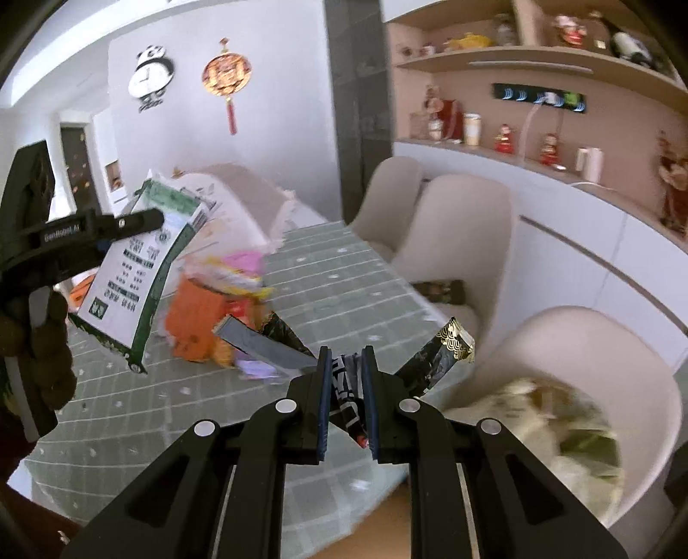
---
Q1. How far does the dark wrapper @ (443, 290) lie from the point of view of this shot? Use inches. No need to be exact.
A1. around 38 inches

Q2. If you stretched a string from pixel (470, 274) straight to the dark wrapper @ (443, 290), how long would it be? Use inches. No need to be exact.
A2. around 5 inches

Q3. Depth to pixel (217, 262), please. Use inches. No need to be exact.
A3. around 15 inches

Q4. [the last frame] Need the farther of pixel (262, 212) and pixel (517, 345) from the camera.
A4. pixel (262, 212)

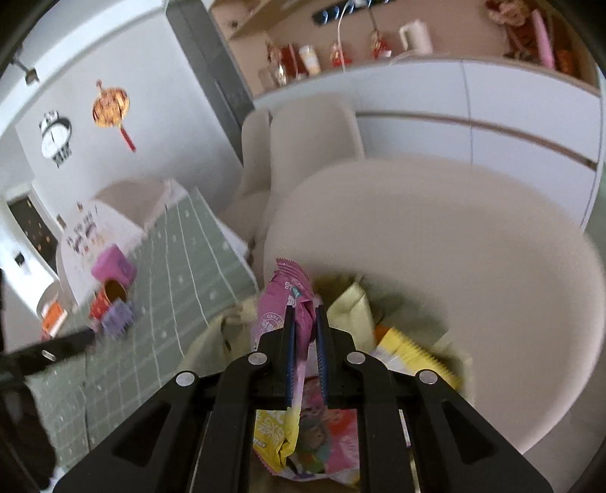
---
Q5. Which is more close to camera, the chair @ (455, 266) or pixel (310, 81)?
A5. the chair @ (455, 266)

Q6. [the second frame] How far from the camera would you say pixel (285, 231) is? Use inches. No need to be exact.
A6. around 9 inches

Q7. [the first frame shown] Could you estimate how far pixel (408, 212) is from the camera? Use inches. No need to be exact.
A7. around 42 inches

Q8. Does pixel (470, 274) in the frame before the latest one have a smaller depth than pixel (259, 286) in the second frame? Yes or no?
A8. no

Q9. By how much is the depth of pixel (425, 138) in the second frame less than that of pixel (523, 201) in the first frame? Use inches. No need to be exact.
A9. 6 inches

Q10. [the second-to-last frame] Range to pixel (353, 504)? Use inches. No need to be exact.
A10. around 8 inches

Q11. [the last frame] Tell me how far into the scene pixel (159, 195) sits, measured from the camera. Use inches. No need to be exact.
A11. around 32 inches

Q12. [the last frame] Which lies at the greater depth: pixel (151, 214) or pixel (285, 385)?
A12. pixel (151, 214)

